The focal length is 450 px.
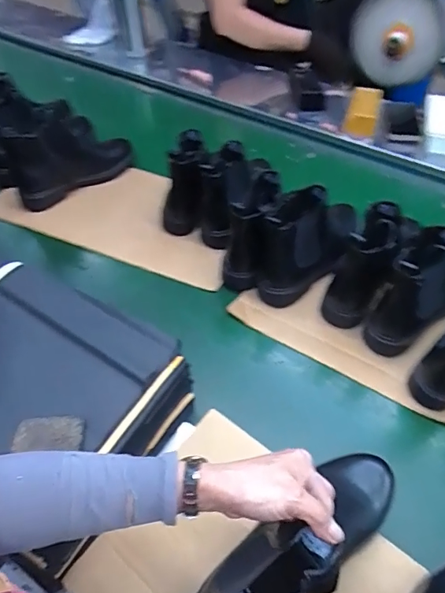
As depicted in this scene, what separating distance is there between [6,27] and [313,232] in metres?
1.568

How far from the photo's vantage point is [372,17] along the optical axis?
1.208 metres

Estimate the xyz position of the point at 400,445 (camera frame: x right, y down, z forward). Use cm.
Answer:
(24.5, 20.5, 60.3)

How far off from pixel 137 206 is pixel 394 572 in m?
0.754

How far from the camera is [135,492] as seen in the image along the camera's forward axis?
342mm

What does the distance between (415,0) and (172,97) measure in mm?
686

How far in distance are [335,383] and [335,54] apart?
1.051 m

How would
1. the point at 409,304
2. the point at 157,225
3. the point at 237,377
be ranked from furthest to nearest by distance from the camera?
the point at 157,225 → the point at 237,377 → the point at 409,304

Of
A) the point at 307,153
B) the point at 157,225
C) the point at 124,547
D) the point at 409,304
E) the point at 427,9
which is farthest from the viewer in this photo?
the point at 427,9

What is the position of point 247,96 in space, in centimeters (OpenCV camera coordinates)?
(7.9, -62.3, 140.1)

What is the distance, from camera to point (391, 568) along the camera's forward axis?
45.3 cm

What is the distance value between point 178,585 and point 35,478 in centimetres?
22.6

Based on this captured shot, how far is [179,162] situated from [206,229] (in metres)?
0.130

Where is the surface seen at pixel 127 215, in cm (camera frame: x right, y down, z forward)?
(-19.0, -16.3, 90.6)

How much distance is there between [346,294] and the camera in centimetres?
67.1

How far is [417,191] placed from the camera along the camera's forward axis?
954 mm

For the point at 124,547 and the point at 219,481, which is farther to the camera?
the point at 124,547

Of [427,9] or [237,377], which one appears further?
[427,9]

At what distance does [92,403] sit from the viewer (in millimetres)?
503

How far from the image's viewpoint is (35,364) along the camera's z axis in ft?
1.782

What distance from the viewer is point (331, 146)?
1030 mm

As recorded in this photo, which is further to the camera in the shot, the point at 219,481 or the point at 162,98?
the point at 162,98

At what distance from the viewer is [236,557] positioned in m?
0.415
